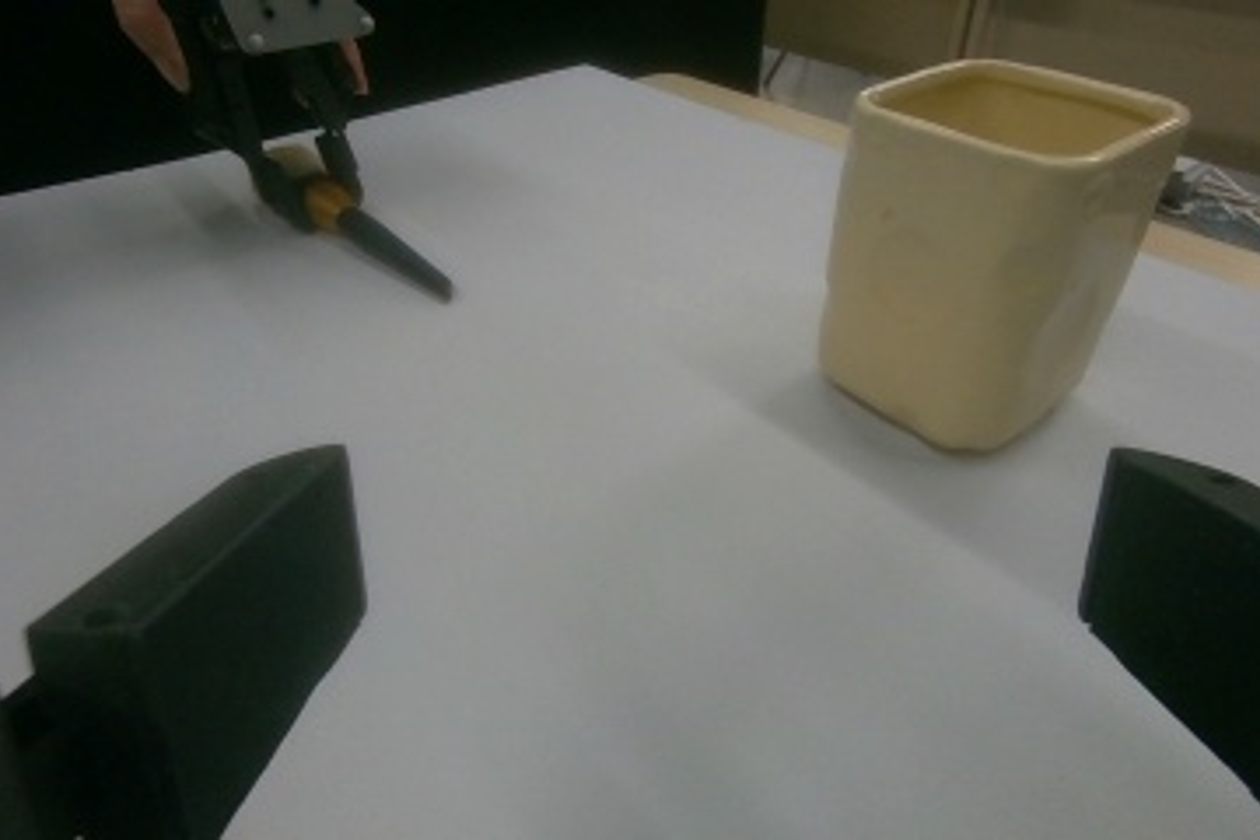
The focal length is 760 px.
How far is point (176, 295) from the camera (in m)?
0.37
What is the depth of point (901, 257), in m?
0.24
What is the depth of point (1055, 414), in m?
0.29
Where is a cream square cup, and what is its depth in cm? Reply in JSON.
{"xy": [1009, 155], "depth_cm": 20.4}
